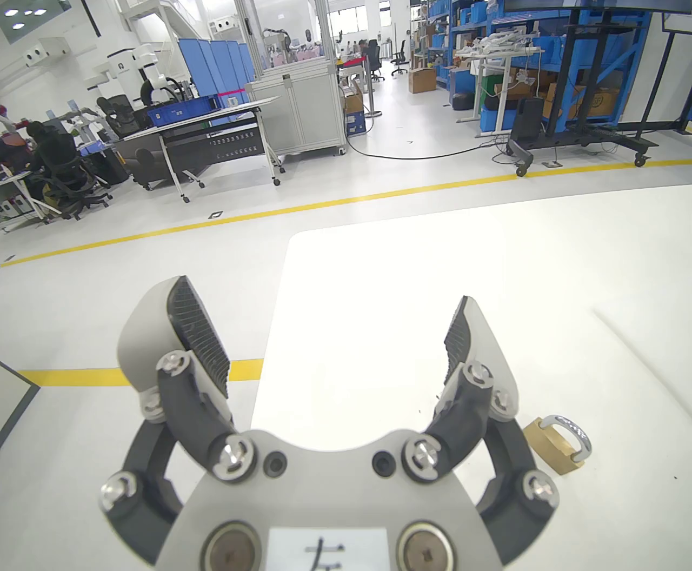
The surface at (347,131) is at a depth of 3.763 meters.
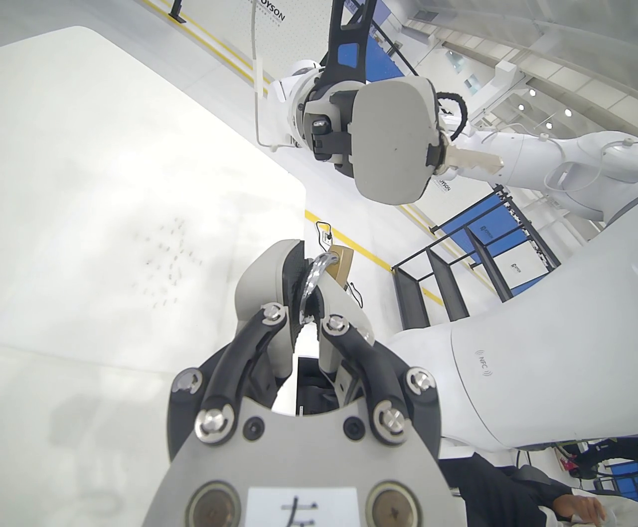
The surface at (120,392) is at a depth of 0.222 meters.
